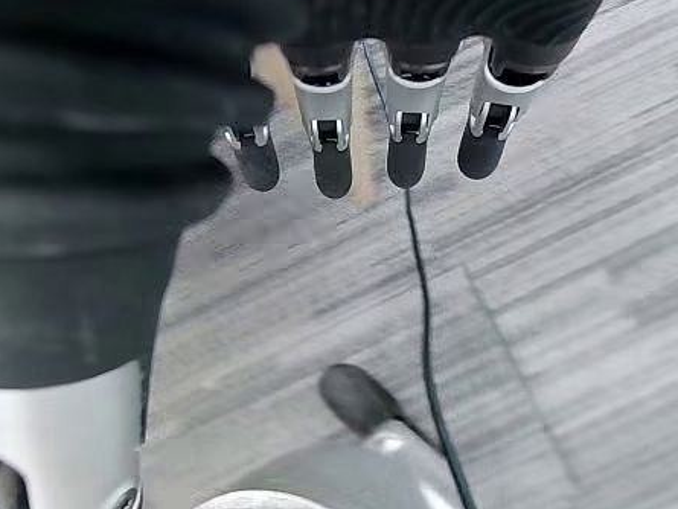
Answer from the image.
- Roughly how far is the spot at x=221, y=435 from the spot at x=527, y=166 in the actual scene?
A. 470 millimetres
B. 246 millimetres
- A. 470 millimetres
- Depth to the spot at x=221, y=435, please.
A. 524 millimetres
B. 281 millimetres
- A. 524 millimetres
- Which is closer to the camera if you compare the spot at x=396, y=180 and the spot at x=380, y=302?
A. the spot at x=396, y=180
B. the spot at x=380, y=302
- A. the spot at x=396, y=180
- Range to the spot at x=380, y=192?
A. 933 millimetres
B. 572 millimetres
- B. 572 millimetres
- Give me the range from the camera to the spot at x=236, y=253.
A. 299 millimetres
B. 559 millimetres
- B. 559 millimetres
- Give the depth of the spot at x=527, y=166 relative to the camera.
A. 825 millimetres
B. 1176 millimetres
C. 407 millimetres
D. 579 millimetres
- D. 579 millimetres
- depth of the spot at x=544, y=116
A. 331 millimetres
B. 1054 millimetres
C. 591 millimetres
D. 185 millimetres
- C. 591 millimetres
